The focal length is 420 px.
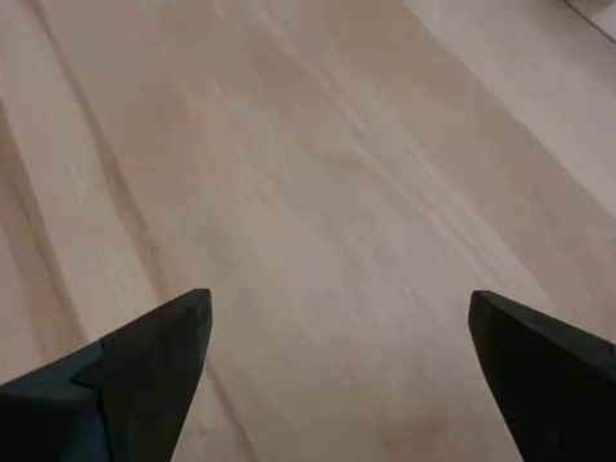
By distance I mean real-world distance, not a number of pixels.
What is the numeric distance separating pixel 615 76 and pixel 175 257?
240 millimetres

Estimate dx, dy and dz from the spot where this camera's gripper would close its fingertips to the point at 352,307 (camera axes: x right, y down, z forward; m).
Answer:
(0.011, 0.014, 0.076)

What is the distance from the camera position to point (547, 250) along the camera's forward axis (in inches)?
7.30

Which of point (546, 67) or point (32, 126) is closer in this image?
point (546, 67)

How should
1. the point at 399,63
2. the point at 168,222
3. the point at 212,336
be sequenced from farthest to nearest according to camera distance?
the point at 399,63, the point at 168,222, the point at 212,336

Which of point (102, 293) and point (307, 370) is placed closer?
point (307, 370)

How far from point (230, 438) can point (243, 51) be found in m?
0.20

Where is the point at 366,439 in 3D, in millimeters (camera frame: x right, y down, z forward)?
(23, 84, 166)

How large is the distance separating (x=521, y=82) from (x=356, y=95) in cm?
8.6

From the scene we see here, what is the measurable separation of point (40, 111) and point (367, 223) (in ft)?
0.68

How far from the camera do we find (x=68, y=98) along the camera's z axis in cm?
24.7

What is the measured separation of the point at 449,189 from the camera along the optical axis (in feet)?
0.66

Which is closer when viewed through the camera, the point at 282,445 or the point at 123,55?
the point at 282,445

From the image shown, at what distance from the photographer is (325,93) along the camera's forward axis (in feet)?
0.75

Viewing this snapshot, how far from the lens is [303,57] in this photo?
23.8cm

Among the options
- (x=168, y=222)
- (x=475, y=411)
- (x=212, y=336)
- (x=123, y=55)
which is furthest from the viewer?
(x=123, y=55)

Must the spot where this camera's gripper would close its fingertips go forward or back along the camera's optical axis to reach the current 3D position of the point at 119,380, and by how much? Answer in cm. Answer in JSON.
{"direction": "back", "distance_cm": 4.7}

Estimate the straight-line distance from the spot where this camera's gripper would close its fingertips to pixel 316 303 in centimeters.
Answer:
8.0

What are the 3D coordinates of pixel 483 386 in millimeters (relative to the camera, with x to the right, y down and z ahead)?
(71, 63, 168)

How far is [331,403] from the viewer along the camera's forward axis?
172mm

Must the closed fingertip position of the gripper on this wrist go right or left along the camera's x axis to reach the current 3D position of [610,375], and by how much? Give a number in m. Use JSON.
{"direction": "right", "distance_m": 0.037}

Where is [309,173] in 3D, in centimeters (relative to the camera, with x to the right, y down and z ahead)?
(0.1, -2.9, 21.1)

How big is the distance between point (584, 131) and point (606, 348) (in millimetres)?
171

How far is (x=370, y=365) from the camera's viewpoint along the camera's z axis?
0.18 m

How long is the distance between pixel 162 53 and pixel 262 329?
17.9 centimetres

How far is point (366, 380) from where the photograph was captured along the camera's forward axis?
17.4 cm

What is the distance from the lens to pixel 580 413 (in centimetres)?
7.0
